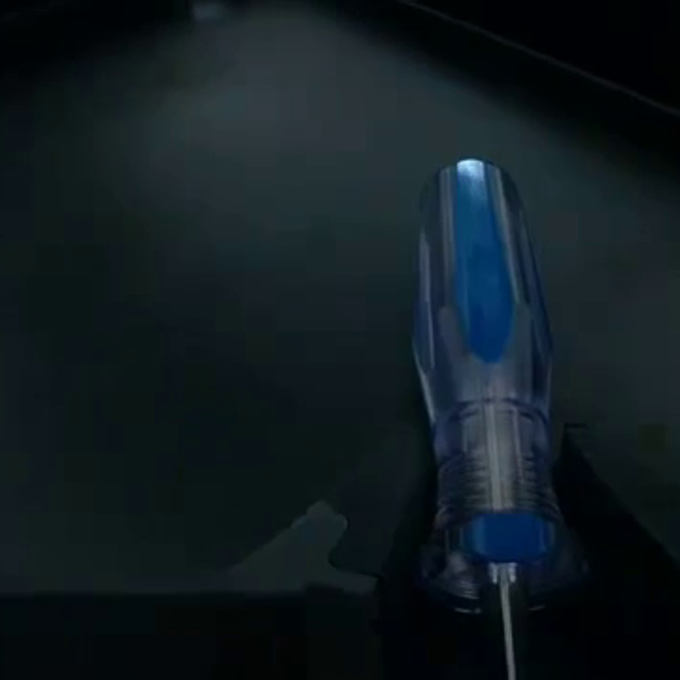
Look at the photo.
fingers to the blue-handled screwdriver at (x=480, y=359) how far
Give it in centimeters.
That's about 2.0 cm.

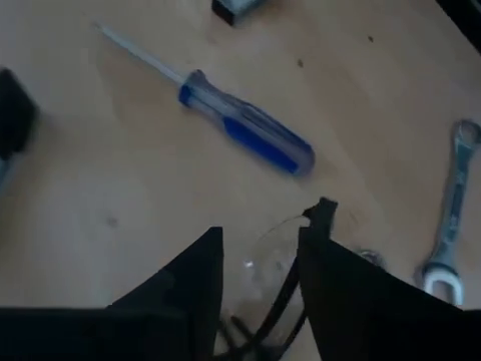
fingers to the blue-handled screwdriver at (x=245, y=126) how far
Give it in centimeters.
That's about 10.9 cm.

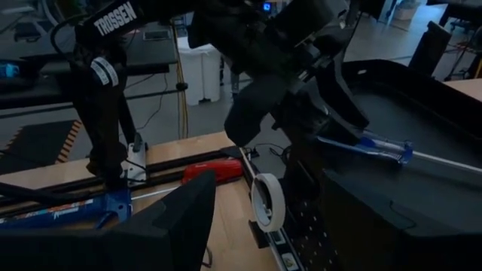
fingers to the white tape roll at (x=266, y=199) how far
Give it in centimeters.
That's about 31.7 cm.

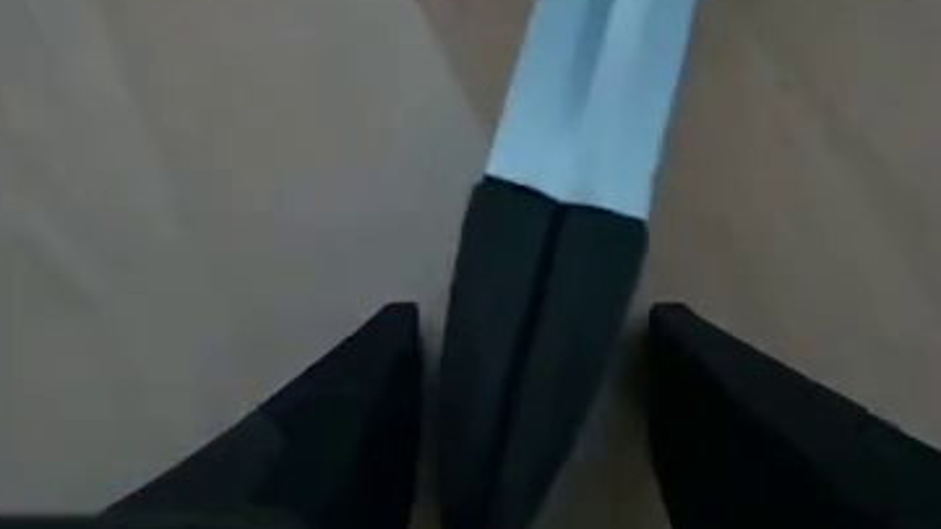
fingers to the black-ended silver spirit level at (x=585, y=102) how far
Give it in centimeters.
That's about 3.4 cm.

